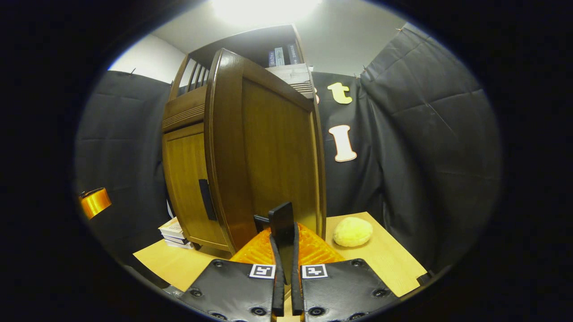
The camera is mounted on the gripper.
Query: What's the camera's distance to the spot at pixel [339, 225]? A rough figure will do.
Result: 59 cm
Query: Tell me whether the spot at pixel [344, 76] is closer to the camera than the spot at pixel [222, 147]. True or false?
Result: false
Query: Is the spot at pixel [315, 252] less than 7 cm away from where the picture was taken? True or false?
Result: false
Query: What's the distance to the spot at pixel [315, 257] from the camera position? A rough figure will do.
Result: 8 cm
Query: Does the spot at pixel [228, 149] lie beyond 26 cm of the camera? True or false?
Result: false
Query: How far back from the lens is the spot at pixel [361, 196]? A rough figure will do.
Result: 109 cm
